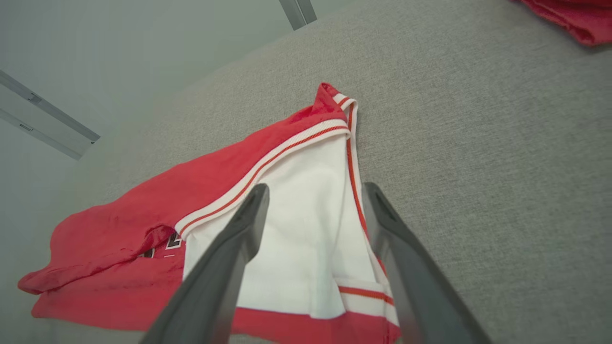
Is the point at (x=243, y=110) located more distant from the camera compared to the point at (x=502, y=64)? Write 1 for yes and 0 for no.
1
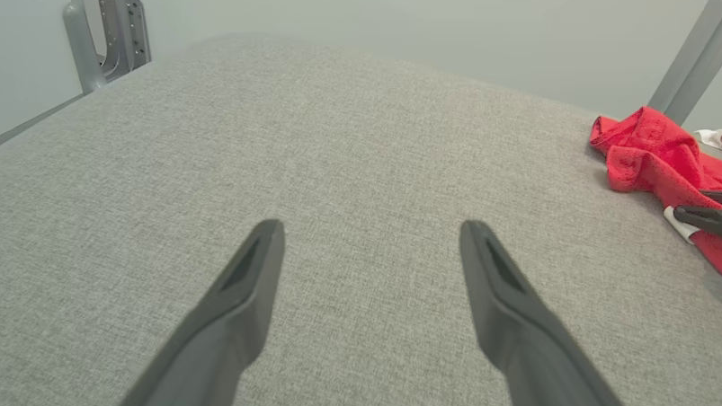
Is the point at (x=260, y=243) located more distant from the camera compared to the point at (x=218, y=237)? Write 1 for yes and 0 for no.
0
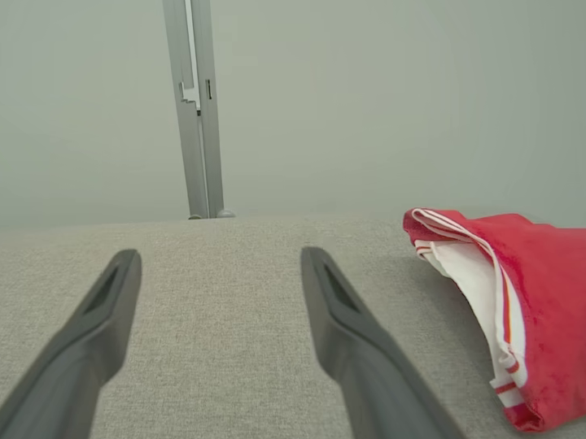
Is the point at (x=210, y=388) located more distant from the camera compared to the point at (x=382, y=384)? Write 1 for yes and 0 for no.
1
